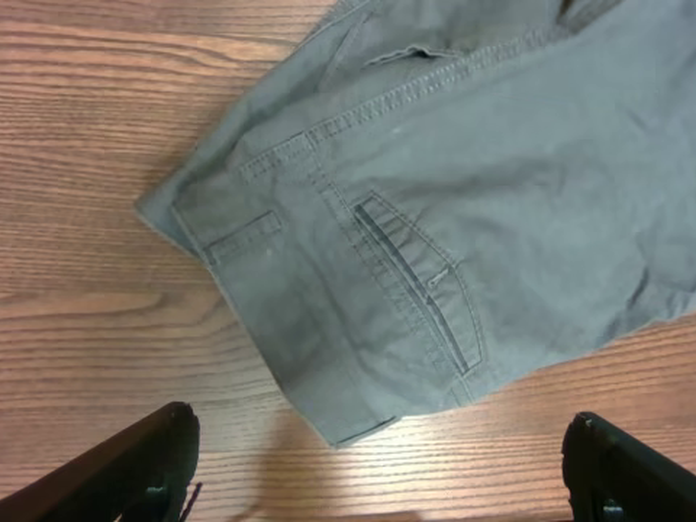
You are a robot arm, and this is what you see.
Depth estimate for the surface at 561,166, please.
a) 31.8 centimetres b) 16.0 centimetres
a) 31.8 centimetres
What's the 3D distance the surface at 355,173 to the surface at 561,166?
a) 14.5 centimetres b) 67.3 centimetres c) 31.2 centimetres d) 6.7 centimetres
a) 14.5 centimetres
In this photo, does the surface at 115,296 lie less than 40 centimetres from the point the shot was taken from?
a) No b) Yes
b) Yes
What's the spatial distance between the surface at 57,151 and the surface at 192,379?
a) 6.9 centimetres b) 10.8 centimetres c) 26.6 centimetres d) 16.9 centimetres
d) 16.9 centimetres
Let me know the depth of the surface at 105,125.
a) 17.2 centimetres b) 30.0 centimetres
b) 30.0 centimetres
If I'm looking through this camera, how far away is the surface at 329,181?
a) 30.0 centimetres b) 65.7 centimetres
a) 30.0 centimetres
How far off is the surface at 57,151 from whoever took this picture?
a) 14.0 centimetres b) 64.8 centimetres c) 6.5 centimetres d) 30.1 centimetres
d) 30.1 centimetres
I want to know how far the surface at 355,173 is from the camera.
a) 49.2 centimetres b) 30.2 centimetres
b) 30.2 centimetres
